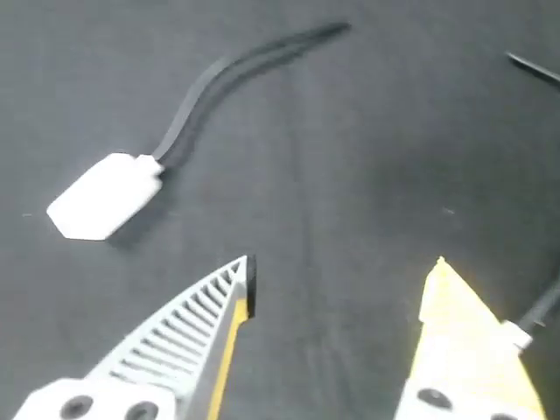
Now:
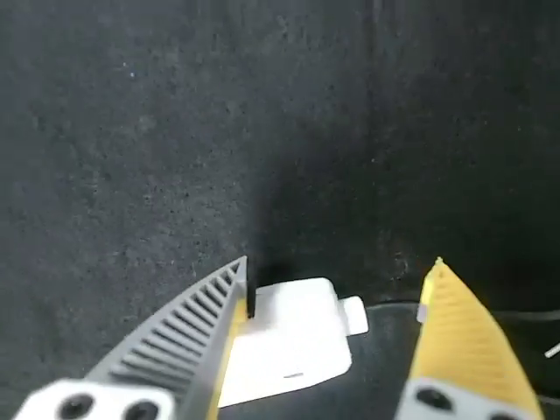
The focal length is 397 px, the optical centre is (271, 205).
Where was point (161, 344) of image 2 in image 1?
moved
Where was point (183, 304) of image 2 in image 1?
on the gripper
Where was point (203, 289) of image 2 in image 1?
on the gripper
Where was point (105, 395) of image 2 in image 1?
on the gripper
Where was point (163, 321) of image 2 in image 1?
on the gripper
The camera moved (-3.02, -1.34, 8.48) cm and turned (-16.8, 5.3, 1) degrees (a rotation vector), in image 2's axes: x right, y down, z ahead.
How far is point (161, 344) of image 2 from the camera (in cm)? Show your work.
Same point in image 1: it moved, so can't triangulate
Depth by eye ≈ 9.2 cm
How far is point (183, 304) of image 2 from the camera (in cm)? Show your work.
Same point in image 1: it moves with the camera, so can't triangulate
Depth by eye ≈ 10.5 cm
